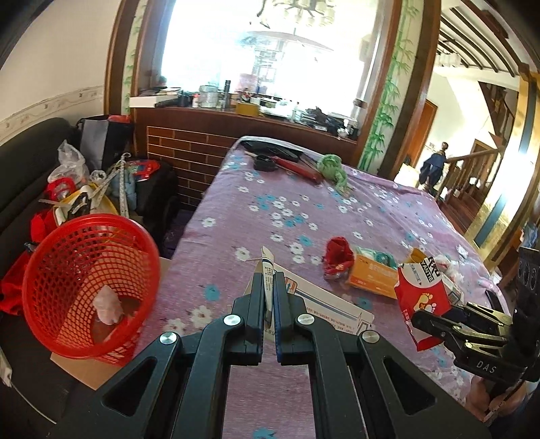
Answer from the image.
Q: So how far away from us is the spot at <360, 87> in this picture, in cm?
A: 85.1 centimeters
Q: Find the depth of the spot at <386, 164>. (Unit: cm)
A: 101.9 centimeters
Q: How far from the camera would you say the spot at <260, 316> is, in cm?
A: 8.1 centimeters
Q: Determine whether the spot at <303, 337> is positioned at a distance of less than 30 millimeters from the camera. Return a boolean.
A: false
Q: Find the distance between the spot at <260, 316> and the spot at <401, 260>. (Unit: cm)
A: 40.3 centimeters
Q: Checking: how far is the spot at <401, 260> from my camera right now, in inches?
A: 14.4 inches
